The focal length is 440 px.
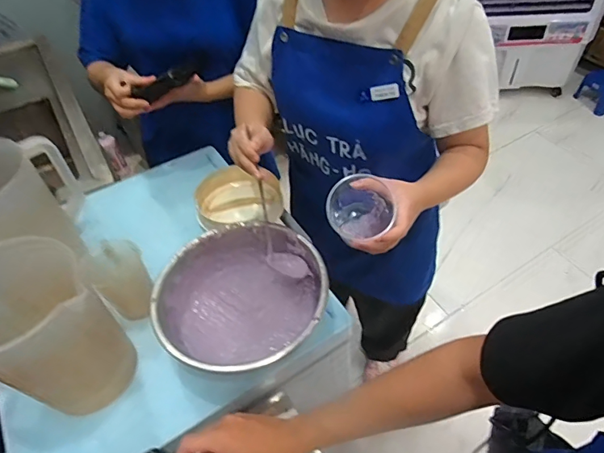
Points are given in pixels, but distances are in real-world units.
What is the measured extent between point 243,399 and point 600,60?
8.031 feet

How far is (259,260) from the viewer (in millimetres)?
817

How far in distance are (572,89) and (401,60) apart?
2078 mm

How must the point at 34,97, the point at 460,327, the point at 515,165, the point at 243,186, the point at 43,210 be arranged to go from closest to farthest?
the point at 43,210
the point at 243,186
the point at 34,97
the point at 460,327
the point at 515,165

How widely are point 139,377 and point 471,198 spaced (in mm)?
1769

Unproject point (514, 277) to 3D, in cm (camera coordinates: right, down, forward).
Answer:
(83.7, 20.3, 166.2)

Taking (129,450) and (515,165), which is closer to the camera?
(129,450)

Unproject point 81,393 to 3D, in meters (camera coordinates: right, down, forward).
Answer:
(-0.307, 0.235, 0.648)

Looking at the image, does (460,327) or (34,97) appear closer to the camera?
(34,97)

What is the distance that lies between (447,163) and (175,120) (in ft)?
2.27

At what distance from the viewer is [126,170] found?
2.16 metres

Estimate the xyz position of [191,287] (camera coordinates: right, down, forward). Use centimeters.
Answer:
(-18.9, 10.5, 77.6)

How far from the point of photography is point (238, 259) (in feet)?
2.67

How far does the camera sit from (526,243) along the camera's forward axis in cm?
210.2

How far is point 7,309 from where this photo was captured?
69.1 cm

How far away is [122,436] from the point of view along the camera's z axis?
26.05 inches

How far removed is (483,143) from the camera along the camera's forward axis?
74.8cm

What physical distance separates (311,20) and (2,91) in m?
1.22

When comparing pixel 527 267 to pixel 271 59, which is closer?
pixel 271 59

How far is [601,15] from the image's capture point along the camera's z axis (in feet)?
6.94

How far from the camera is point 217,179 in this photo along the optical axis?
3.064ft

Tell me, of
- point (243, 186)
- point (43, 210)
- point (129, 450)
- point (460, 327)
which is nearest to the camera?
point (129, 450)

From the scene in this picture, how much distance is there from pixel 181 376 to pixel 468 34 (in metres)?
0.68
